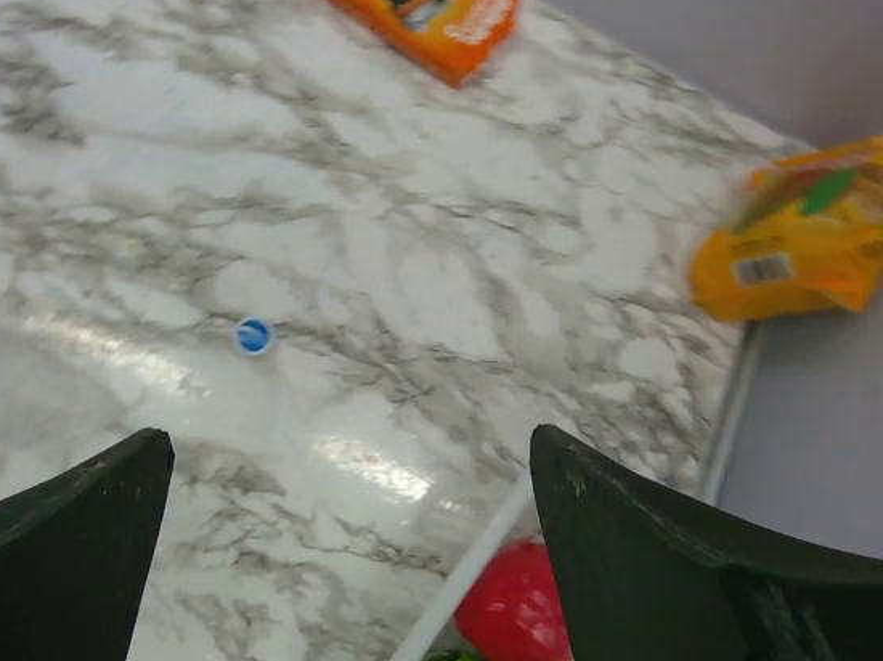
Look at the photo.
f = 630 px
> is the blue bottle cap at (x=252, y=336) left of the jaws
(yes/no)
Yes.
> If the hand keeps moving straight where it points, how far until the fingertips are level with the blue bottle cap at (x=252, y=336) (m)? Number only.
0.230
